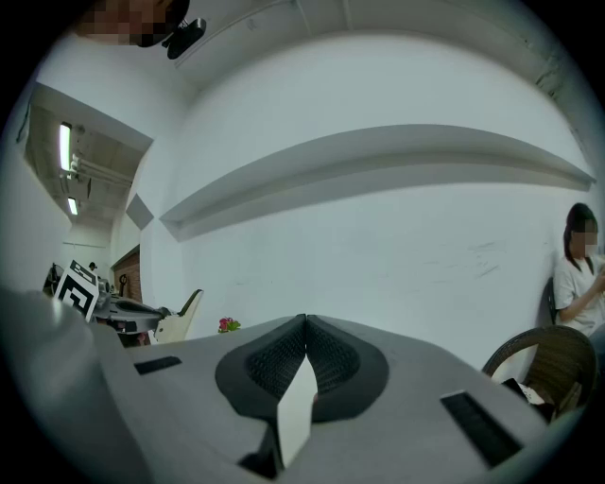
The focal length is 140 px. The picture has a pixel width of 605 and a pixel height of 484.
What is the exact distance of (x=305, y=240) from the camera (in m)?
0.545

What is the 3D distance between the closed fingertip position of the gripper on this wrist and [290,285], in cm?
45.3

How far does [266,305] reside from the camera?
56.7 centimetres

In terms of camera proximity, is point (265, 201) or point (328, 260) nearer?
point (328, 260)

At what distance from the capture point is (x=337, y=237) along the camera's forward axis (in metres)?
0.510

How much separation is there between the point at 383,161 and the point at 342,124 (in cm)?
22.9

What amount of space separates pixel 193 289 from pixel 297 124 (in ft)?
3.345

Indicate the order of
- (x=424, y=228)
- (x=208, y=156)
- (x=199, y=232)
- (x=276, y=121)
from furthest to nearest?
(x=199, y=232), (x=208, y=156), (x=276, y=121), (x=424, y=228)

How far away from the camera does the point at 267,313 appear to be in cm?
56.1

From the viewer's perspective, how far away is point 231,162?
496mm

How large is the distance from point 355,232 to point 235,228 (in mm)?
544

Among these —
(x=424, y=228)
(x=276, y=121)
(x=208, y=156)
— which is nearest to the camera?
(x=424, y=228)

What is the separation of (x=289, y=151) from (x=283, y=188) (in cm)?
17.8

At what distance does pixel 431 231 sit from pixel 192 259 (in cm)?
120.4

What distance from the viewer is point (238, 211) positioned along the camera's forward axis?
0.661m

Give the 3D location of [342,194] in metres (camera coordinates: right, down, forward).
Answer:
(0.147, -0.190, 0.521)

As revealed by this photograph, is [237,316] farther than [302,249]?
Yes

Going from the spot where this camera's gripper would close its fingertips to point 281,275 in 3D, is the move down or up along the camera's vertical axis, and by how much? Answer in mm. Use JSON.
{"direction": "down", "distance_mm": 74}

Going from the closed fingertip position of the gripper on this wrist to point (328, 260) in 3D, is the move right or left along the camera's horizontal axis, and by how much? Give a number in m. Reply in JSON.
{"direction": "right", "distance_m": 0.095}

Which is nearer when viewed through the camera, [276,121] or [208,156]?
[276,121]

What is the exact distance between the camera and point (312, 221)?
0.545m

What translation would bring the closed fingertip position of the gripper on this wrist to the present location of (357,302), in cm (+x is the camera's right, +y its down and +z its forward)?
(19.6, 15.2, 36.0)

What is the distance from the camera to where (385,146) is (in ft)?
1.431

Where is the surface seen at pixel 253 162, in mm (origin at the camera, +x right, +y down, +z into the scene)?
(-184, -299, 465)

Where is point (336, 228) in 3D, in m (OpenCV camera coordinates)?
(0.117, -0.057, 0.516)

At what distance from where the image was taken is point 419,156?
43.9 cm

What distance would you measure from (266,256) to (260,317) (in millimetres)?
269
